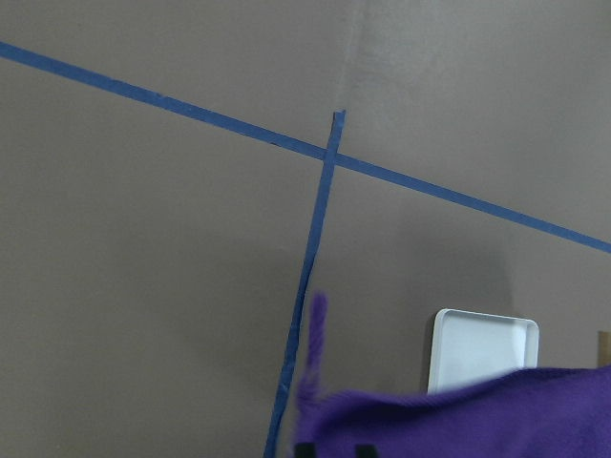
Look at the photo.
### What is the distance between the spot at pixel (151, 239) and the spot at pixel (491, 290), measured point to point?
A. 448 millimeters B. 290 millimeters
B

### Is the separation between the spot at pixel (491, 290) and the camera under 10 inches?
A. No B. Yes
A

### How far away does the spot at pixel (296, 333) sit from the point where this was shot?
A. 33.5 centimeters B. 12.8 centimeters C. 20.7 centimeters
A

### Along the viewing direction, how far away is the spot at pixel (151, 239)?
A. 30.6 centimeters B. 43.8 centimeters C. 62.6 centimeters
A

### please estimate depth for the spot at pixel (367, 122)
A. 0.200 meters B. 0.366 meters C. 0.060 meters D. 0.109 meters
B

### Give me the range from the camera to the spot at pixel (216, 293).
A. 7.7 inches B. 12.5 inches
B

